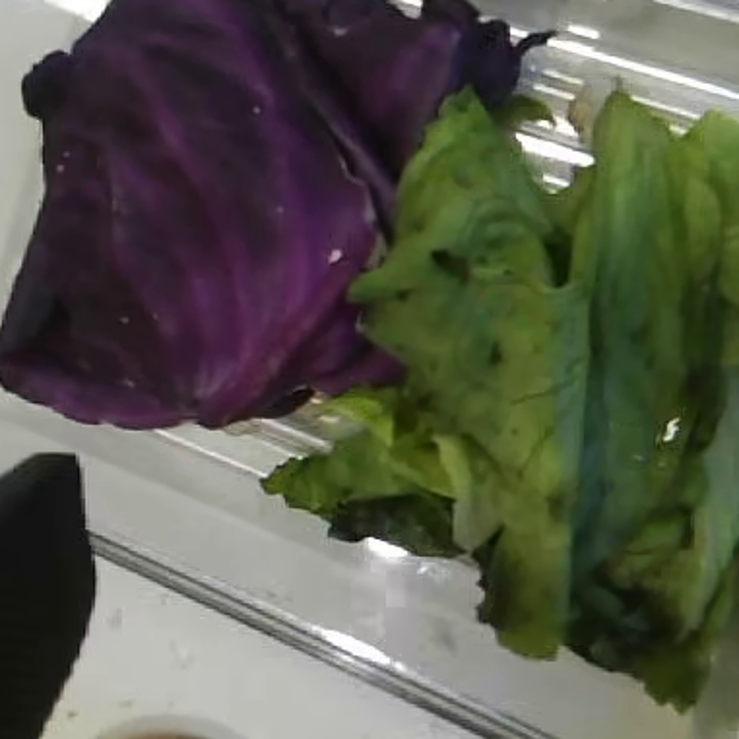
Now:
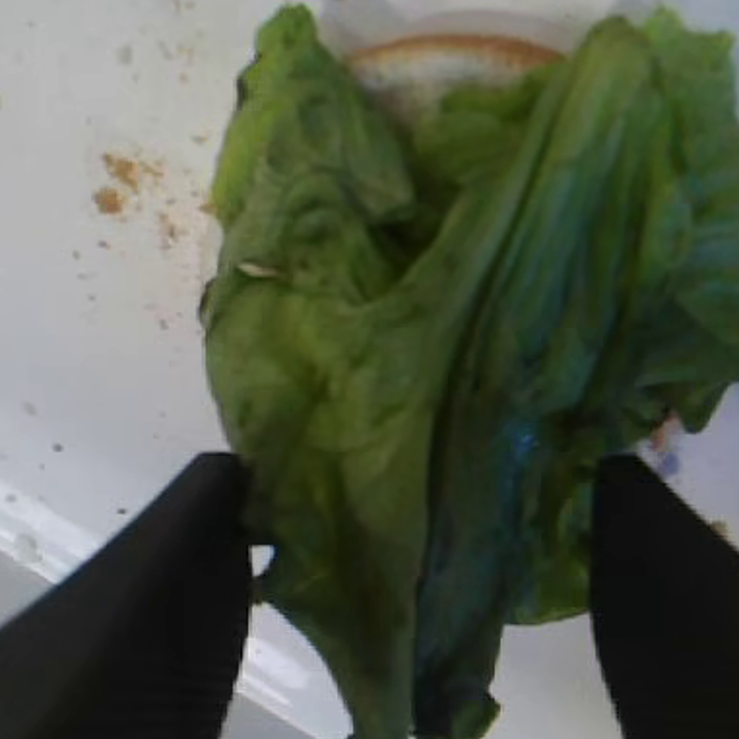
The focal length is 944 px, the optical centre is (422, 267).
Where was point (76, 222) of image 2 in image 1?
out of view
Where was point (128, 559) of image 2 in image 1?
on the gripper
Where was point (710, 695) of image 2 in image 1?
on the gripper
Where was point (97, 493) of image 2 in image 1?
out of view
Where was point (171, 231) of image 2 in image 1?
out of view
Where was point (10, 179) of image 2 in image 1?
out of view
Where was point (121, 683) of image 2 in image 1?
on the gripper
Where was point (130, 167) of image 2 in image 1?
out of view
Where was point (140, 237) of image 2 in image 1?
out of view
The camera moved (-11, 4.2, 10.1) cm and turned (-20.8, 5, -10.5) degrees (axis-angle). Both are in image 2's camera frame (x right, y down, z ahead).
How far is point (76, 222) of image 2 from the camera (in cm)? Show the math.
Match in image 1: out of view, so can't triangulate
Depth by eye ≈ 17.9 cm
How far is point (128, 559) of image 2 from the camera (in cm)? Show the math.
Match in image 1: it moves with the camera, so can't triangulate
Depth by eye ≈ 9.0 cm
